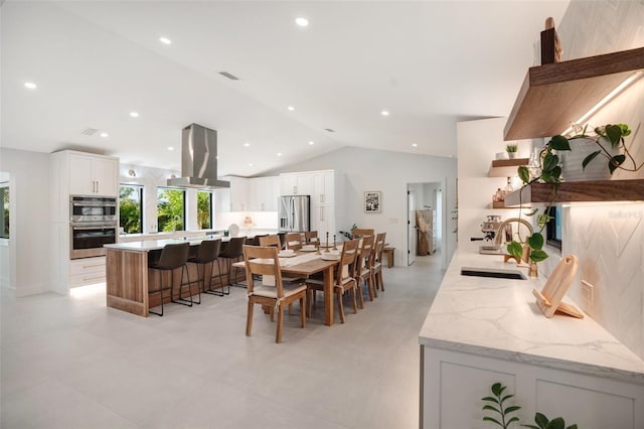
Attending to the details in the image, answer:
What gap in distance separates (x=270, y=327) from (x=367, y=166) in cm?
552

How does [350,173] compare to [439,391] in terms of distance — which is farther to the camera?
[350,173]

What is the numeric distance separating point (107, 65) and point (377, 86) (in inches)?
119

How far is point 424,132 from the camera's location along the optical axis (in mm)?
4906

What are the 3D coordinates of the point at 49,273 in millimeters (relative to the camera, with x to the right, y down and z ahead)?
(-4796, 1037, 5438)

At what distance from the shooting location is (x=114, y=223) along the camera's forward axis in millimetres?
5758

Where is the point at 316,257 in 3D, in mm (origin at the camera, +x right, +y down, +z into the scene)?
(-71, 550, 3969)

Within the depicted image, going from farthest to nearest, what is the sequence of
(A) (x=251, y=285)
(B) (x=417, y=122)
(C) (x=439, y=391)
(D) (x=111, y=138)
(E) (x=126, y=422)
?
(D) (x=111, y=138)
(B) (x=417, y=122)
(A) (x=251, y=285)
(E) (x=126, y=422)
(C) (x=439, y=391)

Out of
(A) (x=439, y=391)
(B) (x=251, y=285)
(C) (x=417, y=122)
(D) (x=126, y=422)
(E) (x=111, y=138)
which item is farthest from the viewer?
(E) (x=111, y=138)

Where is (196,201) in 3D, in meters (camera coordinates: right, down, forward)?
(-3.29, -0.33, 8.09)

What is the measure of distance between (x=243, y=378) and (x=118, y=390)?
907mm

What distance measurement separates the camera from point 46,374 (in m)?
2.54

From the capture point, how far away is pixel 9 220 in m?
5.23

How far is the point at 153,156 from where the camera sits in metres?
6.44

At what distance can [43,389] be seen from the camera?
233 centimetres

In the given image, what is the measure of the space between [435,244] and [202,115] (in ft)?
28.7

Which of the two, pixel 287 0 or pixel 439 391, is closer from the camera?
pixel 439 391

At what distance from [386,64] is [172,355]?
3227 mm

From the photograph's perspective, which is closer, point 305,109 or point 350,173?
point 305,109

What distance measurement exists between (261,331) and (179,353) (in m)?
0.84

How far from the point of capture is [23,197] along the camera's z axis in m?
5.13

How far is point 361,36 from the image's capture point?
2.21m

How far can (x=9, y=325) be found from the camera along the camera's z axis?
3.68 meters
